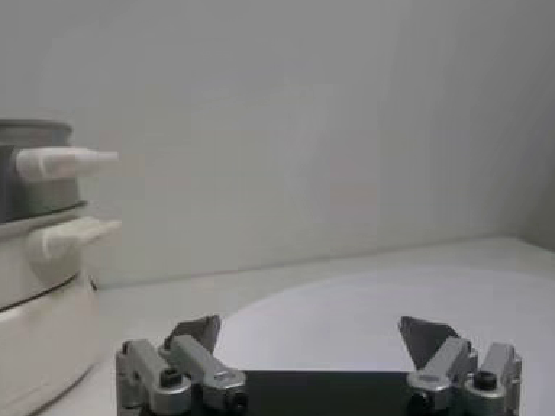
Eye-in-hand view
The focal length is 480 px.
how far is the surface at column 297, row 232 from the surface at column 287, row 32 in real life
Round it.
approx. 29 centimetres
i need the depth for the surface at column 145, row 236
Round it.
approx. 72 centimetres
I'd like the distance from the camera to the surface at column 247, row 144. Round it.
approx. 71 centimetres
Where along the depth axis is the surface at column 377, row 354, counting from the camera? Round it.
approx. 39 centimetres
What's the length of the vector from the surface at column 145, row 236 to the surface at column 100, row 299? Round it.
approx. 11 centimetres
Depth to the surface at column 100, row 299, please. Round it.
approx. 68 centimetres
